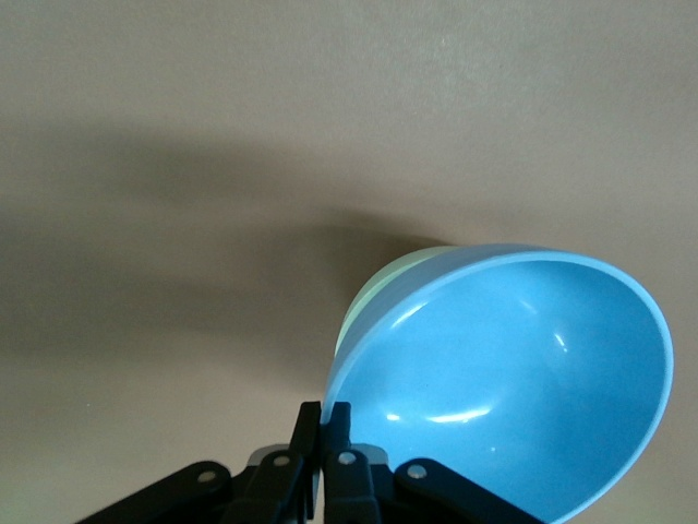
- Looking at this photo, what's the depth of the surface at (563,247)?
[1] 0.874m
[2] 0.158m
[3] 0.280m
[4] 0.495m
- [3] 0.280m
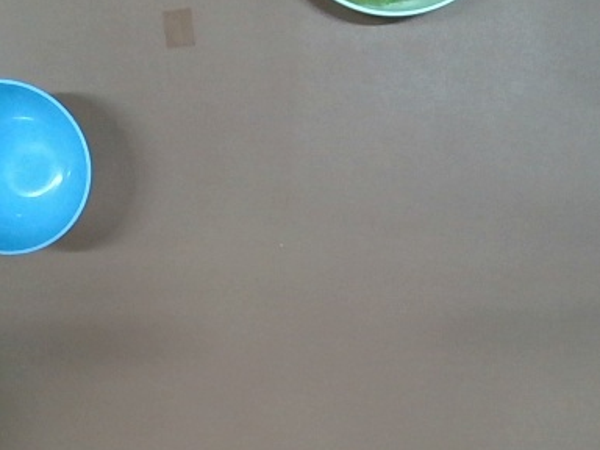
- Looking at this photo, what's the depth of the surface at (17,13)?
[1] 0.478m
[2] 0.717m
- [1] 0.478m
